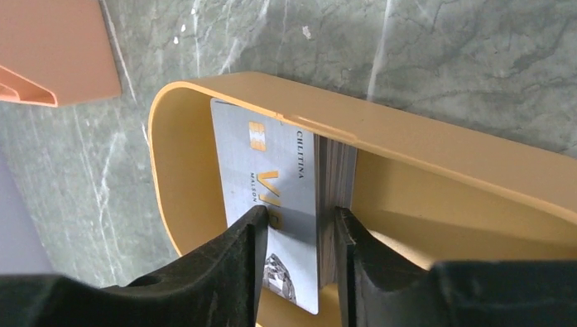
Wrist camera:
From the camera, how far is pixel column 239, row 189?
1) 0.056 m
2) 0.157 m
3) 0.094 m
2
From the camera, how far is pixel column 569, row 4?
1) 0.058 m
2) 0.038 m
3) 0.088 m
3
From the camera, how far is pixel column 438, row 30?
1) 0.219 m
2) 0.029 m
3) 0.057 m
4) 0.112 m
4
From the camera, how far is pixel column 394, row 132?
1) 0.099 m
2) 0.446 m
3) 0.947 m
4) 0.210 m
1
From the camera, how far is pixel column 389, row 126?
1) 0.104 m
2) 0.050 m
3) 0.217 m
1
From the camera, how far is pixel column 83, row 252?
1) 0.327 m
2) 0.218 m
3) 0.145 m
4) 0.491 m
4
